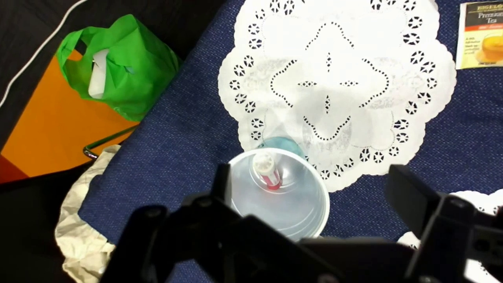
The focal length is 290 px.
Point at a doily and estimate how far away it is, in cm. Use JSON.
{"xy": [338, 74], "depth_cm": 32.0}
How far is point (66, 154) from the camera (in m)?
1.206
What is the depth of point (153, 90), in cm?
86.5
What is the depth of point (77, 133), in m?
1.178
